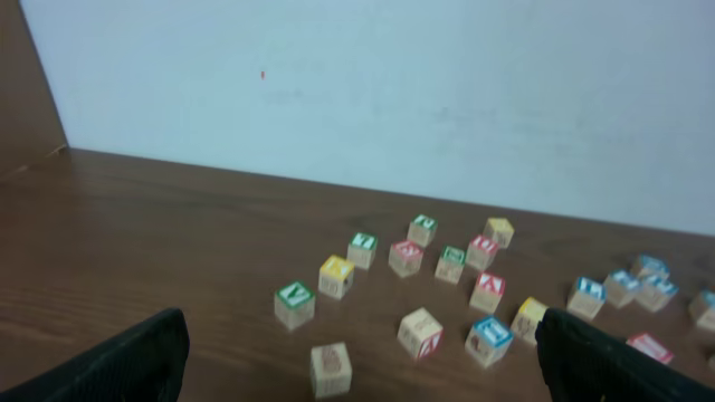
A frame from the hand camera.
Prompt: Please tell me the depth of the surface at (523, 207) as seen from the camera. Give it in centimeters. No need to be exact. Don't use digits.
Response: Sixty-three centimetres

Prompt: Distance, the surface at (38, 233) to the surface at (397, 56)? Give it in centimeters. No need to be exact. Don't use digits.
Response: Fifty-two centimetres

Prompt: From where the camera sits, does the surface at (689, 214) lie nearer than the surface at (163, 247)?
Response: Nope

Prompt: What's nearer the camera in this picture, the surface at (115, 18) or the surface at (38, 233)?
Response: The surface at (38, 233)

